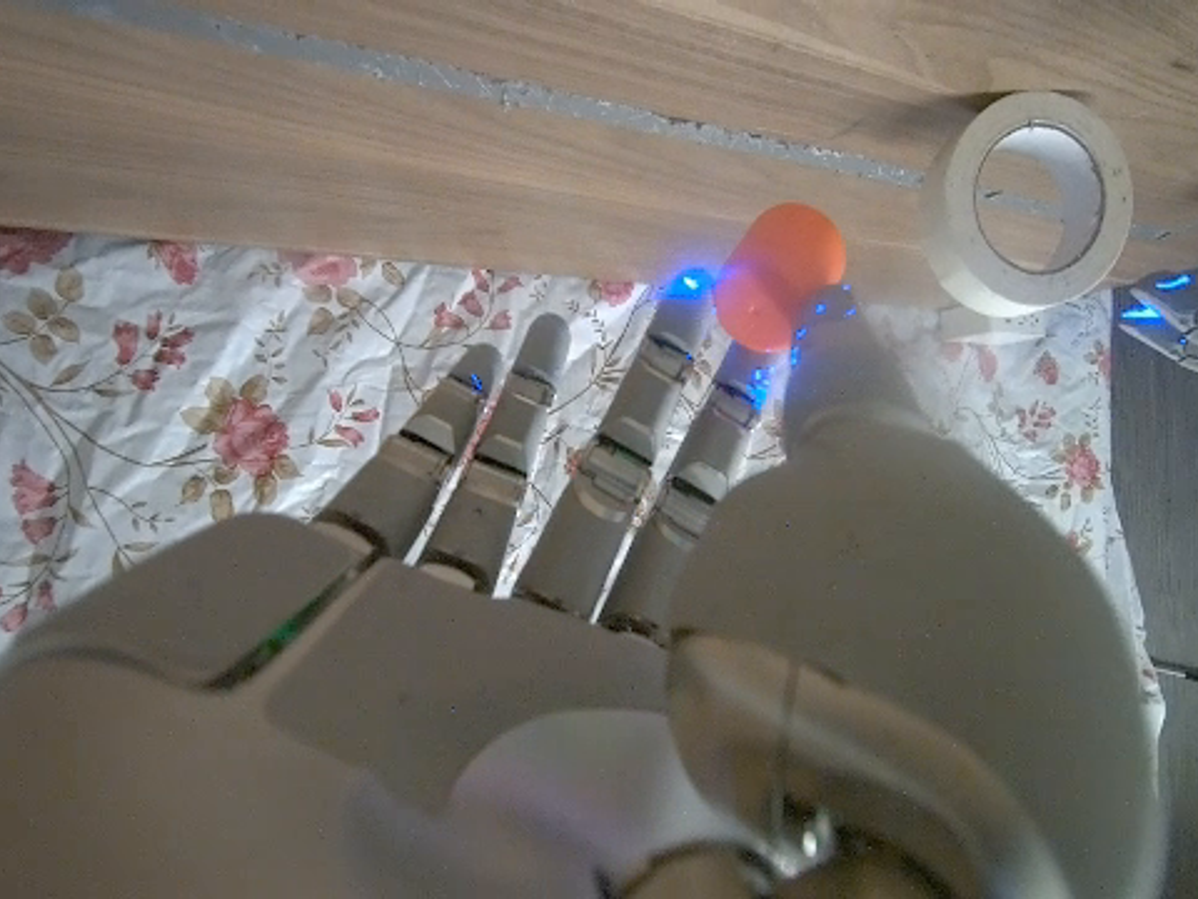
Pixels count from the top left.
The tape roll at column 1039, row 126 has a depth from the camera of 0.316 m.
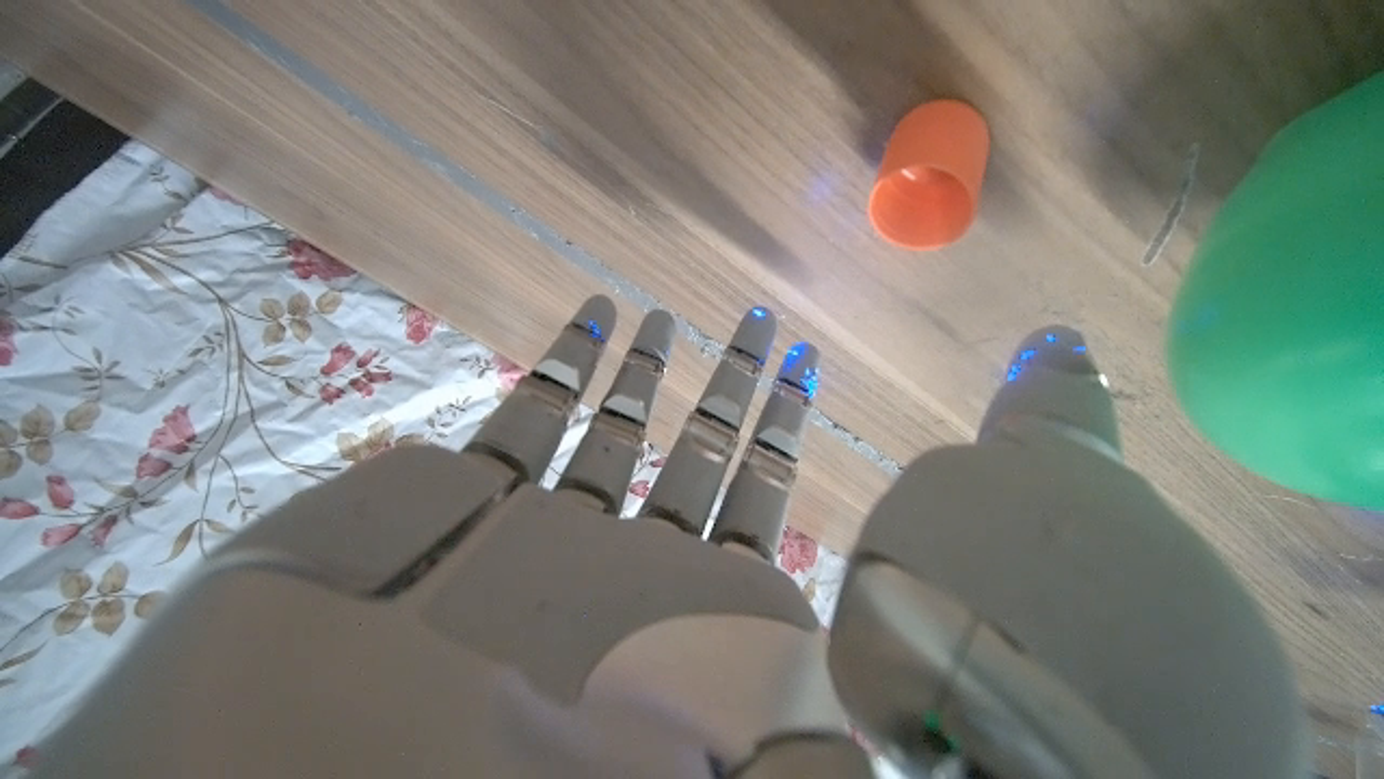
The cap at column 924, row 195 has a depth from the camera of 0.129 m.
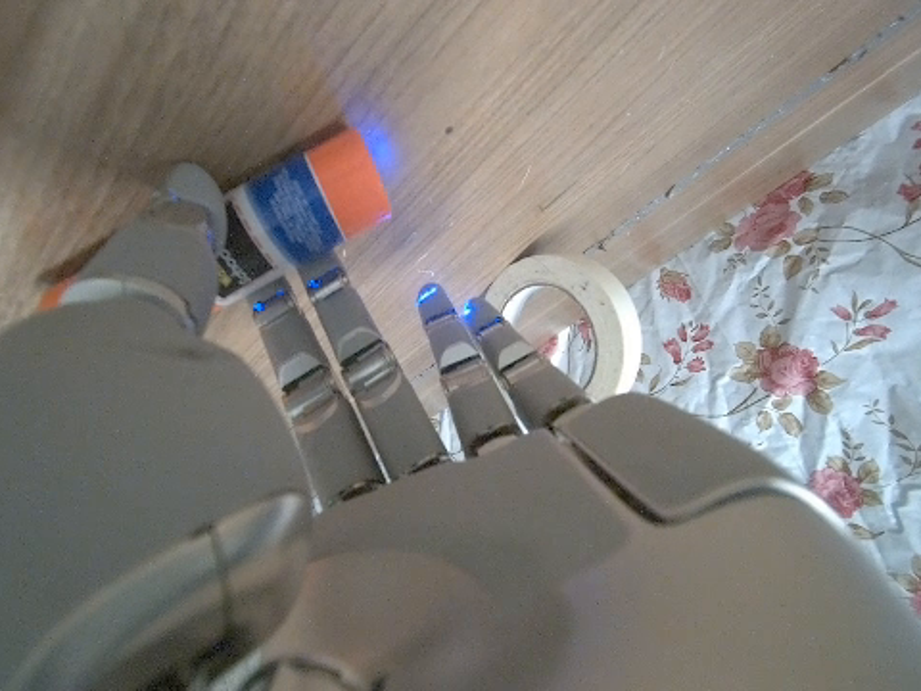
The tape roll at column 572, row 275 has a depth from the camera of 0.268 m.
